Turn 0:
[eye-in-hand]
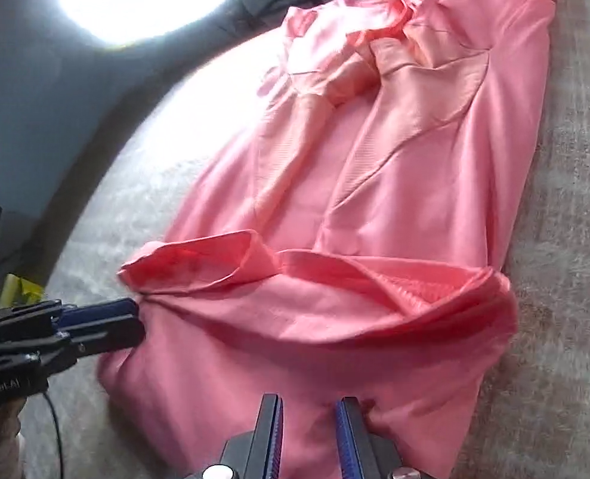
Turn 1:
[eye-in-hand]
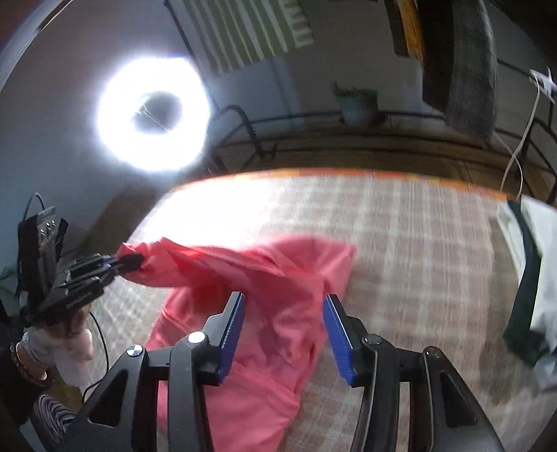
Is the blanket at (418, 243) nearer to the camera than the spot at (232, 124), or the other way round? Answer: The blanket at (418, 243)
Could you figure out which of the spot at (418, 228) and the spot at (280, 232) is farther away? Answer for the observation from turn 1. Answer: The spot at (280, 232)
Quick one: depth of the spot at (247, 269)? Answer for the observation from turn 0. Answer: Approximately 161 millimeters
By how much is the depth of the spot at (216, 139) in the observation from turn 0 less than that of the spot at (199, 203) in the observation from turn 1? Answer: 115 millimeters
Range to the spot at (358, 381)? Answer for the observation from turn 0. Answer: Approximately 114 millimeters
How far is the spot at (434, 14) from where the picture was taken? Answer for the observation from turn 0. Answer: Approximately 221 millimeters
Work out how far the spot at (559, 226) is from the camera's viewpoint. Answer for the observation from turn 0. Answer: Approximately 122 millimeters
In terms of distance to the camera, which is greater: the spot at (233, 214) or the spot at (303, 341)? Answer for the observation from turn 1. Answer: The spot at (233, 214)
